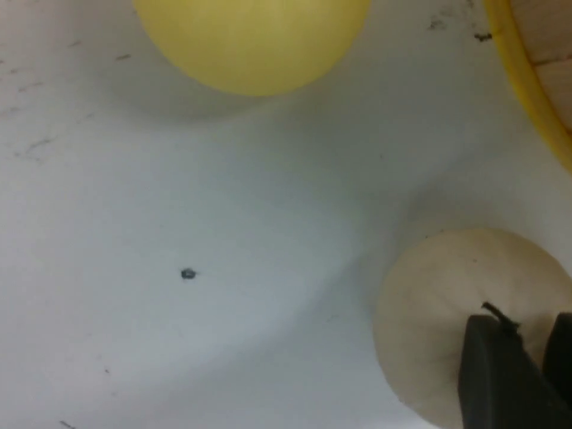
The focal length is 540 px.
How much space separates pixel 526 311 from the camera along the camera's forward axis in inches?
4.76

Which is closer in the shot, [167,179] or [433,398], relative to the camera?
[433,398]

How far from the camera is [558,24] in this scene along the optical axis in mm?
106

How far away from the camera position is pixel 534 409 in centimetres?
8.1

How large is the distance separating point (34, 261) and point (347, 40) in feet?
0.349

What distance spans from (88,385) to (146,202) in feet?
0.193

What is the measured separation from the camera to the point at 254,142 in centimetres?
14.8

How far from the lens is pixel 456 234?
0.144m

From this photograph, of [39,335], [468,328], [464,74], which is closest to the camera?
[468,328]

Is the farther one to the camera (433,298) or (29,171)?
(29,171)

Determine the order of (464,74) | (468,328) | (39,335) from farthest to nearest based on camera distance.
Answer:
(39,335), (464,74), (468,328)

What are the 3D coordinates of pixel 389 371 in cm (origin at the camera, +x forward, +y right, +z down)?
(13.9, 2.7, 4.1)

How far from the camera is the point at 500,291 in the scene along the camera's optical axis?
4.89 inches

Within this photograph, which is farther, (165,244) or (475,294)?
(165,244)

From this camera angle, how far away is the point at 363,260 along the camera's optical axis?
0.151 m

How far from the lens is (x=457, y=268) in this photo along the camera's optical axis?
0.428 ft

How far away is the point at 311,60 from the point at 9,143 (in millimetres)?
88

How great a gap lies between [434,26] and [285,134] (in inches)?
1.90

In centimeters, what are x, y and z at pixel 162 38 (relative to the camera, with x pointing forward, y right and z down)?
(11.9, -2.6, -3.8)

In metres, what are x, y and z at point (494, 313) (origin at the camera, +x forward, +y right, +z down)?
(0.120, 0.048, 0.023)

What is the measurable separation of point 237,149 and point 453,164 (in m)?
0.059

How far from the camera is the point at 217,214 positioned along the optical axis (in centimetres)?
15.2

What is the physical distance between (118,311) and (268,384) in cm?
4.8
